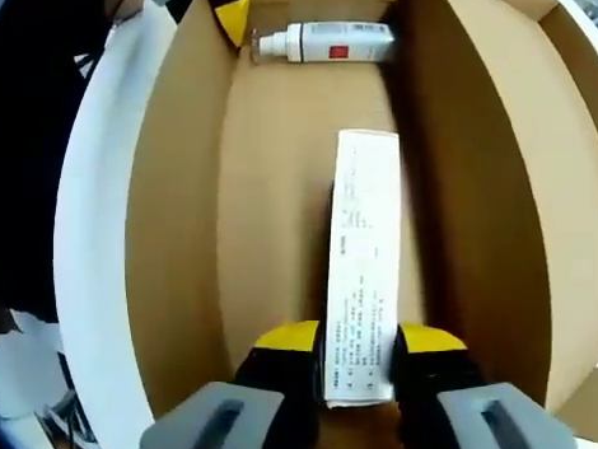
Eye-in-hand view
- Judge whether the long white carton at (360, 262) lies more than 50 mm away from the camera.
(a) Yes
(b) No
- (a)
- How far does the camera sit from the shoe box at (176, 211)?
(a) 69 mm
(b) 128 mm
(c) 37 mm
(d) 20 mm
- (b)
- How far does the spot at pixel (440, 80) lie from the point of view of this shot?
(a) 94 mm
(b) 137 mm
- (b)
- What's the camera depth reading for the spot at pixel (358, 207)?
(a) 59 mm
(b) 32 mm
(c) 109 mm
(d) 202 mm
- (c)
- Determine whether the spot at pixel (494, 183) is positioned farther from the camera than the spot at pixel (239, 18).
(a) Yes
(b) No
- (b)
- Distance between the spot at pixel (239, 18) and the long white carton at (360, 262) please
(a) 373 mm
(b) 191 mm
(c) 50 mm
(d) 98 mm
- (b)
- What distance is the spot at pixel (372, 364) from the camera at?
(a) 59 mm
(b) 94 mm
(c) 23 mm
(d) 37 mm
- (b)
